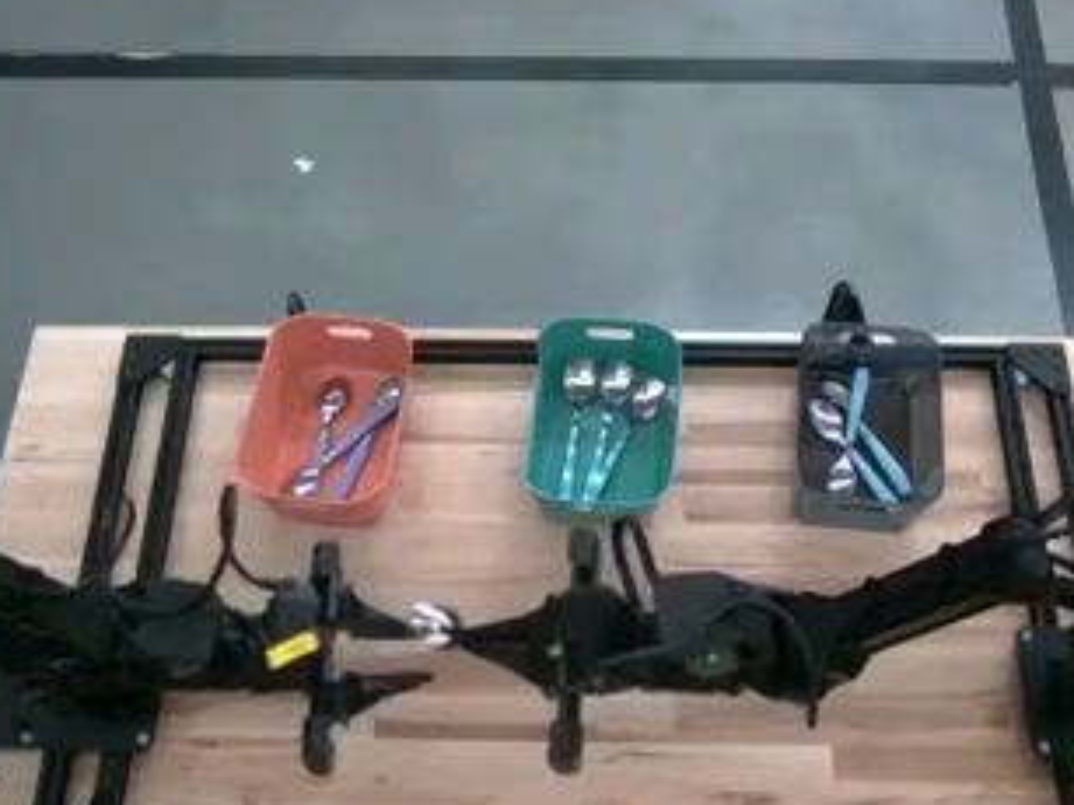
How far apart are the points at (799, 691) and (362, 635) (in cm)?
35.8
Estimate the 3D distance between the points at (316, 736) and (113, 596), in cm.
19.3
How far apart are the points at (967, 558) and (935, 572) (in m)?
0.02
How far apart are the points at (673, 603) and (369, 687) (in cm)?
26.8
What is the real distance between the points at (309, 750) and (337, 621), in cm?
11.4
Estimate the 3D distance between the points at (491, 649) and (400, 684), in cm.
8.8
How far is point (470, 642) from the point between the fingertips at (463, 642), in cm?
0.9
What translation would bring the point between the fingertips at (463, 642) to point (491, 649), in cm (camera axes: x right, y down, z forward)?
2.3, 0.4, -1.4
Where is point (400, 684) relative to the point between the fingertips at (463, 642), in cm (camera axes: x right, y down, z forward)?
-5.2, 3.5, 2.2
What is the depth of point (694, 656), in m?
0.75
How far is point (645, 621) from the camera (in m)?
0.82
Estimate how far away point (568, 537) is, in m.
0.85
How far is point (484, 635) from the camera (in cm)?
85.1
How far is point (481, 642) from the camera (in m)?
0.85
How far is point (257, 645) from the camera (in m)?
0.86
